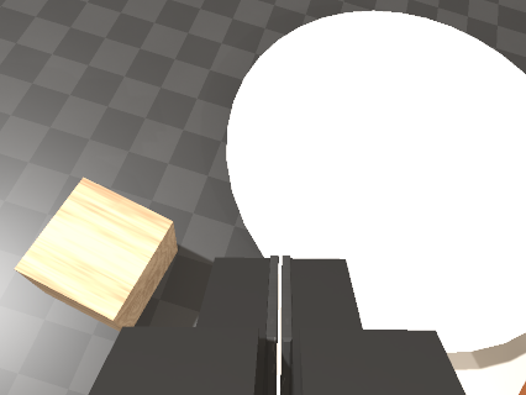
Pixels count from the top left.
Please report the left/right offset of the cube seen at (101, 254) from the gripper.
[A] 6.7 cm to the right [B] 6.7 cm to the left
[B] 6.7 cm to the left

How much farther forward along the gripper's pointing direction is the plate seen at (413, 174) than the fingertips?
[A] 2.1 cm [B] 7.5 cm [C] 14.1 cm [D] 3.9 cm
[C] 14.1 cm

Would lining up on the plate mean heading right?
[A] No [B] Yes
[B] Yes

